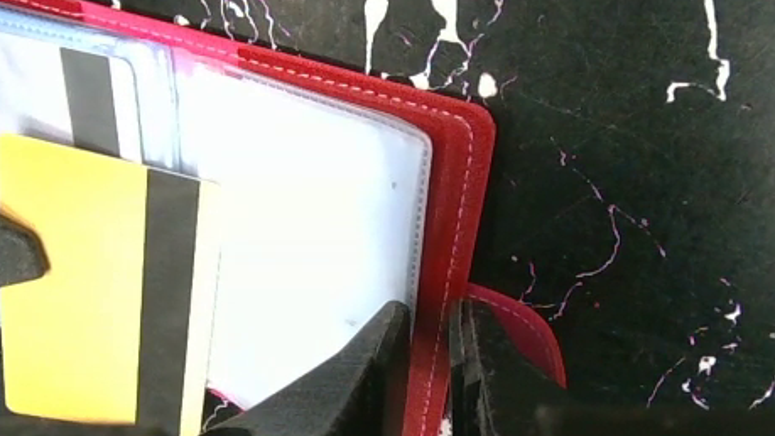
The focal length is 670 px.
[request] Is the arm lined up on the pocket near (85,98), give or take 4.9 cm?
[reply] No
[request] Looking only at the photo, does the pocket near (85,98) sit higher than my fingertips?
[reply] Yes
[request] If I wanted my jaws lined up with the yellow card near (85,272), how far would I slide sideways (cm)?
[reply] Left 9 cm
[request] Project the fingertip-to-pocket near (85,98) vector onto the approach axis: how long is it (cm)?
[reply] 4 cm
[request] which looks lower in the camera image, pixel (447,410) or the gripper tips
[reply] Pixel (447,410)
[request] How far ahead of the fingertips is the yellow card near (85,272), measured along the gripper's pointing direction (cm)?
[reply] 2 cm
